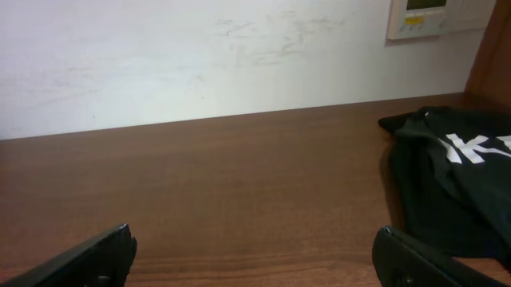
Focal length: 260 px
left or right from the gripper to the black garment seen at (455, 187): Right.
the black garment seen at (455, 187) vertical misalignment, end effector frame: Down 11.7 centimeters.
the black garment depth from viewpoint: 32.7 centimeters.
